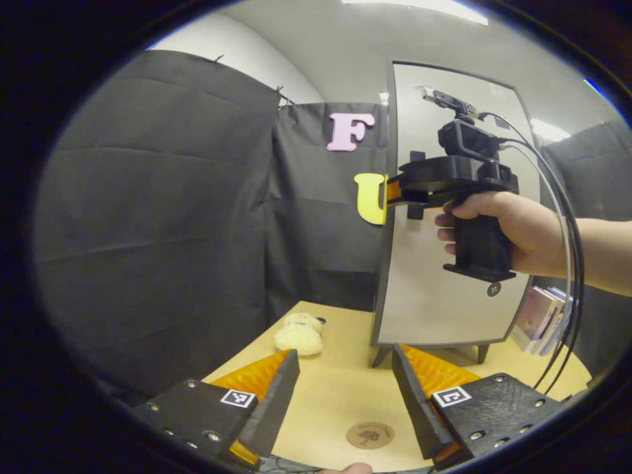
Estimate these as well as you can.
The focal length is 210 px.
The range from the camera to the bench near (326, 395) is 0.375 m.
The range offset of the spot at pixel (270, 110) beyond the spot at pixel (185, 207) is 0.351 m.
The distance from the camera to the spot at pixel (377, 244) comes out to 1.033 m.
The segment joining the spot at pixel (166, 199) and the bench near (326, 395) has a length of 0.930 m.
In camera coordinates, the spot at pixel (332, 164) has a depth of 1.123 m.
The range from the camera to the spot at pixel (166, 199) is 0.691 m.
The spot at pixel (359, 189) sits 1.085 m from the camera.
